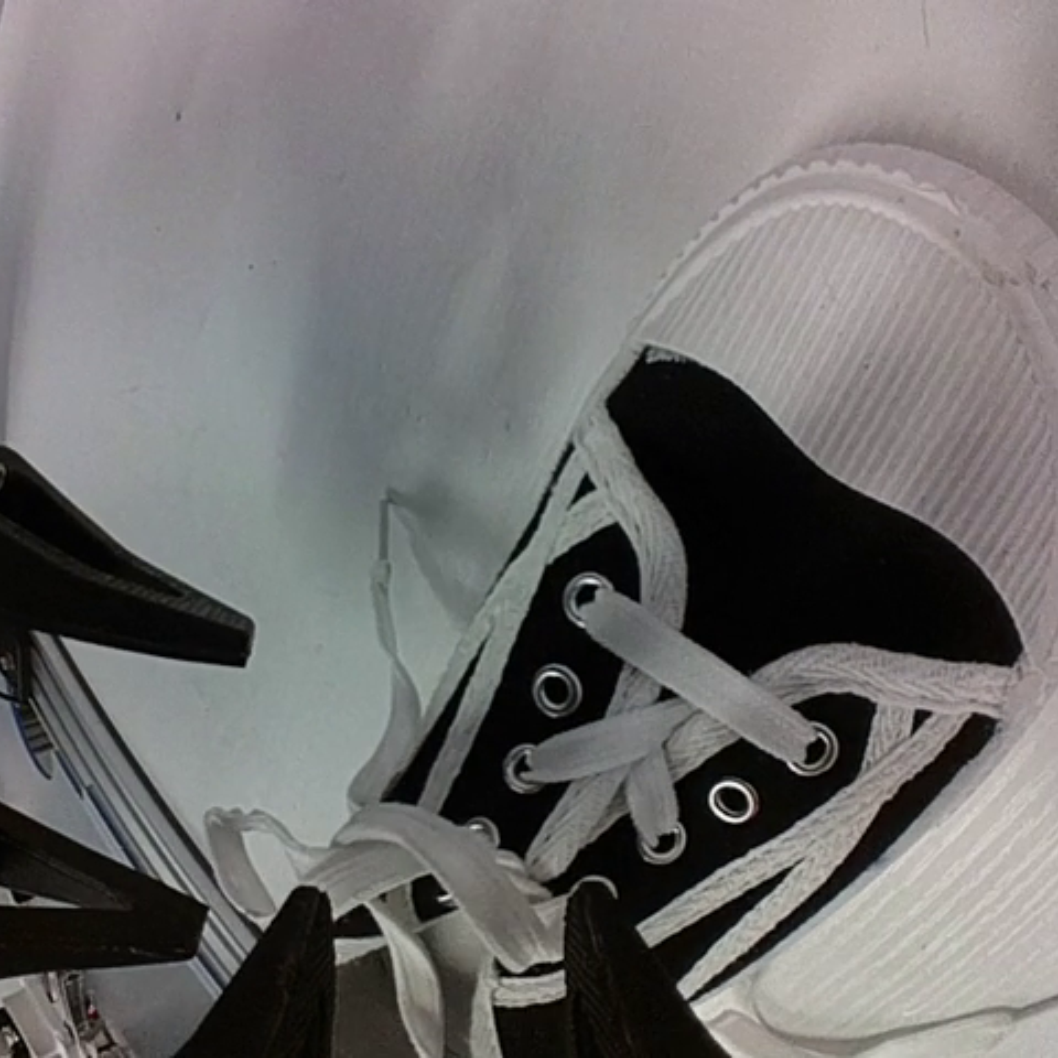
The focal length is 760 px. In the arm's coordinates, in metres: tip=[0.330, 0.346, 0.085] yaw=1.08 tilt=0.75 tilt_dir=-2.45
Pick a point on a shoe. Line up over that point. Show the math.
Shoe: at (792, 594)
Spot straight below the gripper: (523, 869)
Offset right in the image ≈ 0.025 m
Offset up in the image ≈ 0.040 m
Image right, in the arm's axes = (cos(yaw), sin(yaw)) = (cos(1.08), sin(1.08)) = (0.471, 0.882)
Image up, in the arm's axes = (-sin(yaw), cos(yaw)) = (-0.882, 0.471)
Move = offset right * image right + offset up * image up = 0.025 * (0.471, 0.882) + 0.040 * (-0.882, 0.471) = (-0.024, 0.041) m
New position = tip + move = (0.330, 0.346) + (-0.024, 0.041) = (0.306, 0.387) m
Length of the move = sqrt((-0.024)^2 + 0.041^2) = 0.048 m
Lined up already (within 0.02 m)? 0.048 >= 0.02, so no
